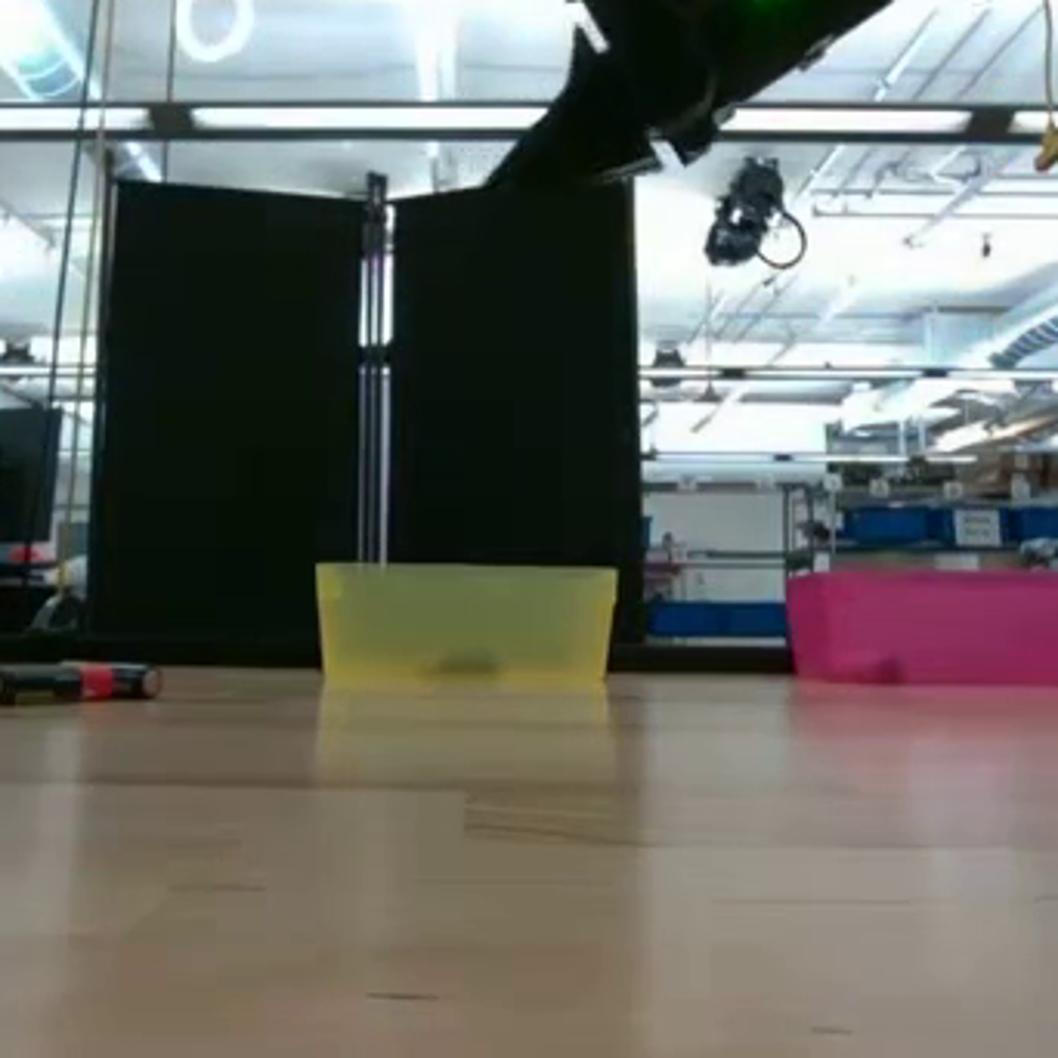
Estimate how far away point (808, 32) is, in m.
0.381
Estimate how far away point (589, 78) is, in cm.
40.6
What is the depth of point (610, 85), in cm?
39.0
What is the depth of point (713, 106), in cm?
39.5
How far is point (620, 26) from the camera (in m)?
0.333
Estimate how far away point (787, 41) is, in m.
0.388
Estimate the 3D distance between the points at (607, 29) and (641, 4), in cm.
1.3
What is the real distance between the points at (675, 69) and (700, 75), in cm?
0.9
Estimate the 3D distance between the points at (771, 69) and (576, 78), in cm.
7.6
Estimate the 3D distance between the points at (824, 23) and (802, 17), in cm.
0.8
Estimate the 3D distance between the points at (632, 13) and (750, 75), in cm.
8.8
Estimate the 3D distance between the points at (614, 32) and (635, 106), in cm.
5.9
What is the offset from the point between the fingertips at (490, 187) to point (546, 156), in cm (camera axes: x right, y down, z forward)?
2.3, -0.6, -2.2
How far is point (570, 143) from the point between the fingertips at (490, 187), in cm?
4.3
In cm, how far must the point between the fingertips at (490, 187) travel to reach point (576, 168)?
4.4
